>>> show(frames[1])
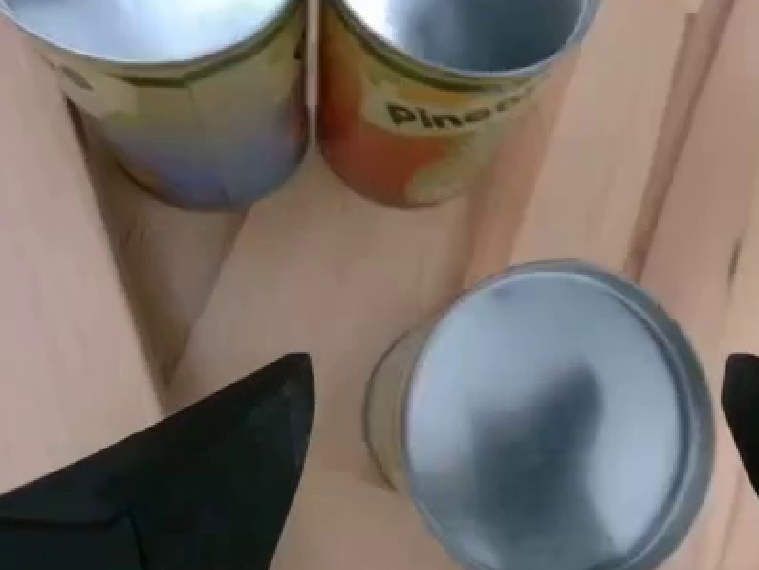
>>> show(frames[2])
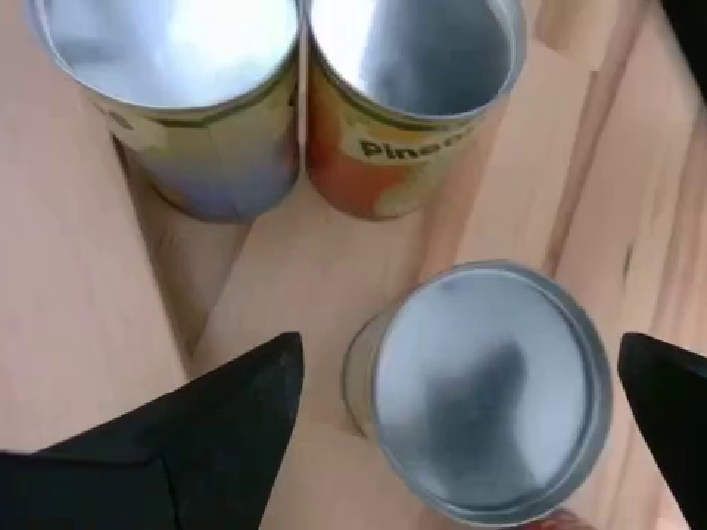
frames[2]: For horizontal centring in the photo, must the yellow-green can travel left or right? left
